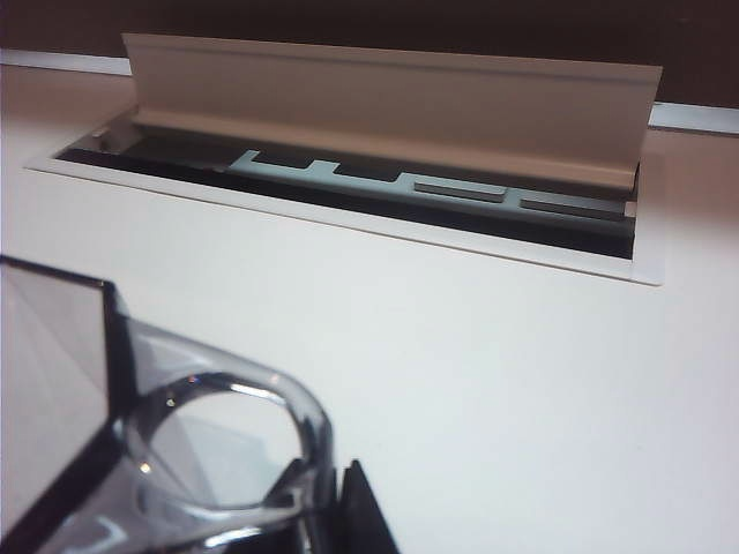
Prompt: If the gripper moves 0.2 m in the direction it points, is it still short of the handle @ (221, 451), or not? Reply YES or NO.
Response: NO.

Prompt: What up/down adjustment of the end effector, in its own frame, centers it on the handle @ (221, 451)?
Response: Down 0.074 m.

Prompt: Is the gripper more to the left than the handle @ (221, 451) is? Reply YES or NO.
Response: NO.

